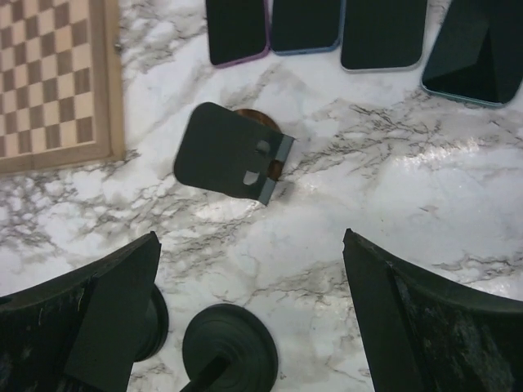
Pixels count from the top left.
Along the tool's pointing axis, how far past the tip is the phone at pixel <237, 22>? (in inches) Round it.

11 inches

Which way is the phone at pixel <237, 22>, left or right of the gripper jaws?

left

